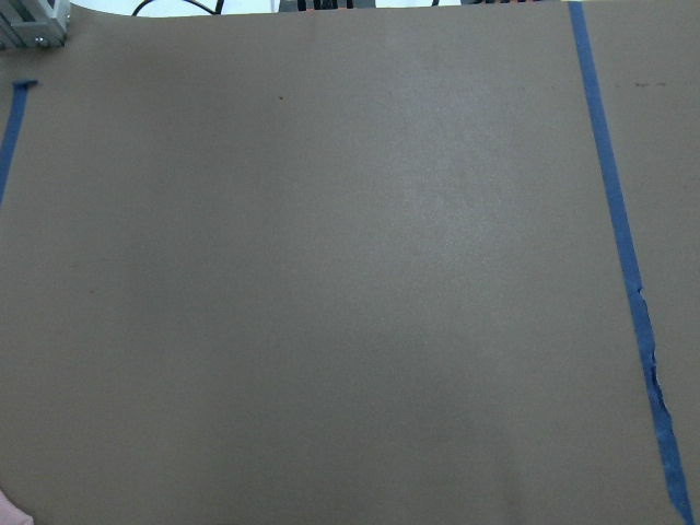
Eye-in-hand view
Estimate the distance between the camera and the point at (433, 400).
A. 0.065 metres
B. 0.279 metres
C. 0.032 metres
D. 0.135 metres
B. 0.279 metres
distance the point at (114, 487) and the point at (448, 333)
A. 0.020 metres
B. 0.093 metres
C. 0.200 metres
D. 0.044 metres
C. 0.200 metres
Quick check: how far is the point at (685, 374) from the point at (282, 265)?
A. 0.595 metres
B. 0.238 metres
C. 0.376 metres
B. 0.238 metres
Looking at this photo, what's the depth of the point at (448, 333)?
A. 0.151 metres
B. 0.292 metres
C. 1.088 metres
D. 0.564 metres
B. 0.292 metres
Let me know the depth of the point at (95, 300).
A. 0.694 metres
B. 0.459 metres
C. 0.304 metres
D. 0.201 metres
C. 0.304 metres
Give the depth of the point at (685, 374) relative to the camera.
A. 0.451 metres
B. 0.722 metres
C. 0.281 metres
C. 0.281 metres
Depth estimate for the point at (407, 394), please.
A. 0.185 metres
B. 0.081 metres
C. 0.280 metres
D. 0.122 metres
C. 0.280 metres
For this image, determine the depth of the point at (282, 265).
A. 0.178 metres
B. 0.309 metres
B. 0.309 metres
